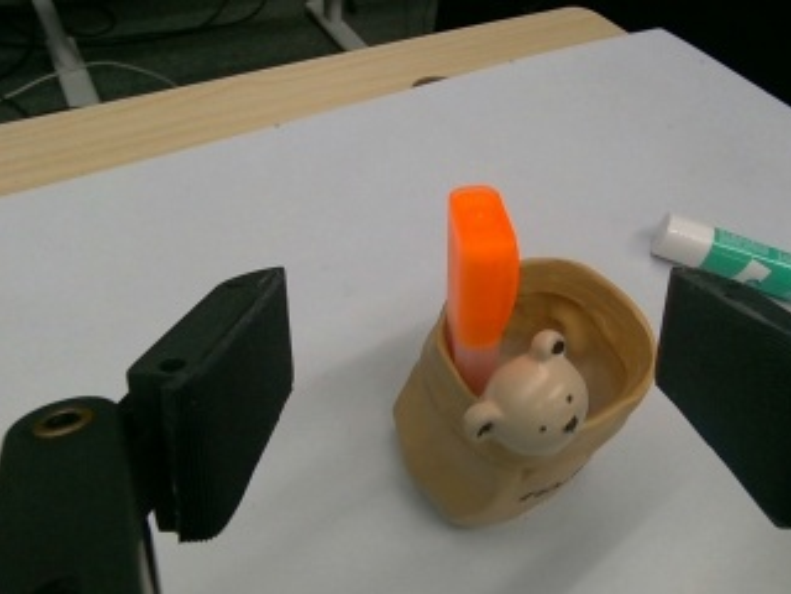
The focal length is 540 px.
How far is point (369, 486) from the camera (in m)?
0.216
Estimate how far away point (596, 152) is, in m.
0.375
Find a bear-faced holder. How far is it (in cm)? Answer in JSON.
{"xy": [535, 397], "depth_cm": 13.6}
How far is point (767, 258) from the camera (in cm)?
29.4
